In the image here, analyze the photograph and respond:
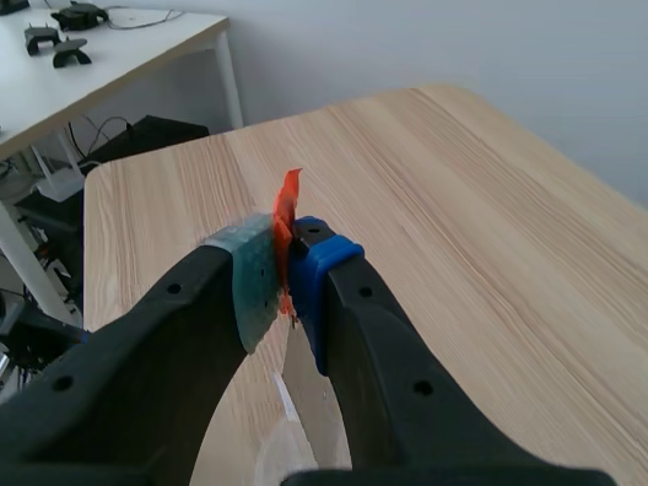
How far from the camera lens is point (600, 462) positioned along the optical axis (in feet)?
1.123

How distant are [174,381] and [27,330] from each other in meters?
0.328

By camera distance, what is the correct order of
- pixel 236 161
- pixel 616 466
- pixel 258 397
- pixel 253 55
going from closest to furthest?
pixel 616 466
pixel 258 397
pixel 236 161
pixel 253 55

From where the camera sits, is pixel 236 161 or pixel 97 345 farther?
pixel 236 161

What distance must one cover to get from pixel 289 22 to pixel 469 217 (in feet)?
2.506

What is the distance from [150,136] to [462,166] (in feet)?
3.057

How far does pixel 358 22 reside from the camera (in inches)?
39.46

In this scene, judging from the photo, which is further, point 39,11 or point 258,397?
point 39,11

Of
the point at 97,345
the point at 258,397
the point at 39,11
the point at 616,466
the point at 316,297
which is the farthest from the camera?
the point at 39,11

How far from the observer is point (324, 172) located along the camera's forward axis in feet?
2.076

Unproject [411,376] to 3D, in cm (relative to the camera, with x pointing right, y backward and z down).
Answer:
(1.2, -6.8, 1.9)

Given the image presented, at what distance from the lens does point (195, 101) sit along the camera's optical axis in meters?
1.331

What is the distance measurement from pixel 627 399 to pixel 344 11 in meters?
0.902

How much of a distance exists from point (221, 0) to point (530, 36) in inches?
28.08

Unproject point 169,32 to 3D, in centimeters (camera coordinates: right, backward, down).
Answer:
(-35.7, -109.0, -48.7)

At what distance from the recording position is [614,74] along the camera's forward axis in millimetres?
828

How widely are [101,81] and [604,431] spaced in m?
0.963

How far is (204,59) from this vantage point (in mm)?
1216

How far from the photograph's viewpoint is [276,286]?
0.418 ft

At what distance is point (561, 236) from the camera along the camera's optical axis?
1.673ft

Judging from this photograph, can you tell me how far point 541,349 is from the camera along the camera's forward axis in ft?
1.356

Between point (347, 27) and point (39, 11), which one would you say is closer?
point (347, 27)

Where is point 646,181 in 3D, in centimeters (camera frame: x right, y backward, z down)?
(62.7, -91.1, -12.0)
